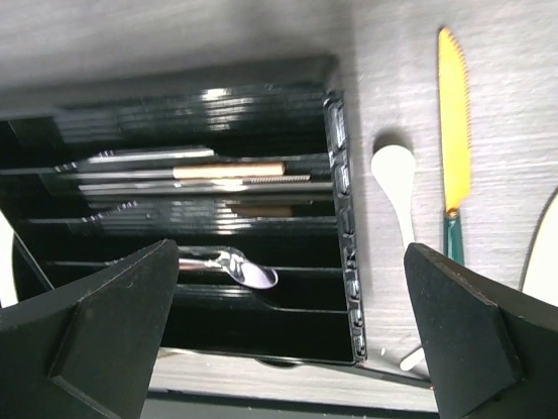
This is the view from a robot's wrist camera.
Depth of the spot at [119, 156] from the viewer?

0.281 m

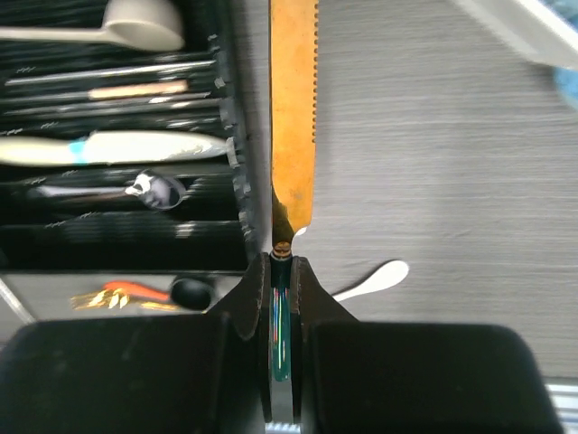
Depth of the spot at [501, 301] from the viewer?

0.347 m

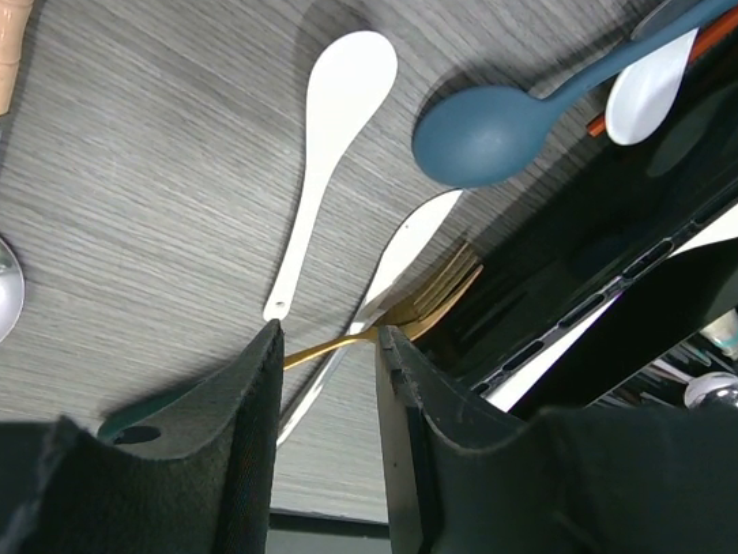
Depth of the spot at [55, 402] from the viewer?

0.232 m

